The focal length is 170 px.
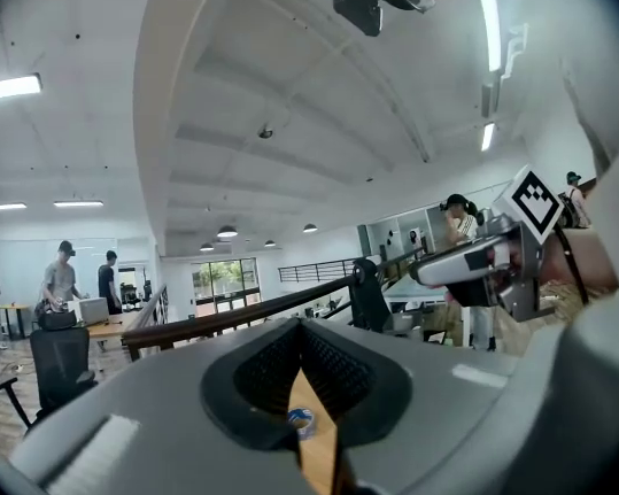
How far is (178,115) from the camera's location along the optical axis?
1.954 metres

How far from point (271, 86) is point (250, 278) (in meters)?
7.683

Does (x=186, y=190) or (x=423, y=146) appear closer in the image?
(x=423, y=146)

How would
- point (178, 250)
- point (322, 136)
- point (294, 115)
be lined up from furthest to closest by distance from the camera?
point (178, 250)
point (322, 136)
point (294, 115)

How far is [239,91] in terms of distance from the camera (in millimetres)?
1754

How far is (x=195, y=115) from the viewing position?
2.095 m

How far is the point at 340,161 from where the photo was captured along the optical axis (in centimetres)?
450.6

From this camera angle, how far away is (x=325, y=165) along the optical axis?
4657 mm

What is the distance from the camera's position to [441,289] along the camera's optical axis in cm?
130.5

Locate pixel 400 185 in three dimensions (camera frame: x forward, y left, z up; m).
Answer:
(5.320, -3.096, 2.081)

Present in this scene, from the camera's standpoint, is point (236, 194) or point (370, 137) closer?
point (370, 137)

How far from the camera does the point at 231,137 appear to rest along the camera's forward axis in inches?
113.01

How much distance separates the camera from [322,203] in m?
7.240

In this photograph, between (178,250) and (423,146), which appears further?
(178,250)

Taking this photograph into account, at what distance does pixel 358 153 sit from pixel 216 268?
7.292 m

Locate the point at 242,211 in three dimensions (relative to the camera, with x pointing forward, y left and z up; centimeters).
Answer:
(616.7, 250.3, 133.2)

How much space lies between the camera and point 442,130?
299.2cm

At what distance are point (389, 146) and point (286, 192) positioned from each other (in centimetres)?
355.9

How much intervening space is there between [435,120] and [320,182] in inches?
148.88

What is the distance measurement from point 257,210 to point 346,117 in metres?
4.715

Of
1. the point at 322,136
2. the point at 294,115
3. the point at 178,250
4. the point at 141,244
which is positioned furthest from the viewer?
the point at 178,250

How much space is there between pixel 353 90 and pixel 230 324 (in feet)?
11.180

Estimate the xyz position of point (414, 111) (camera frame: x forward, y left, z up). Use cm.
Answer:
(241.7, -196.5, 248.3)
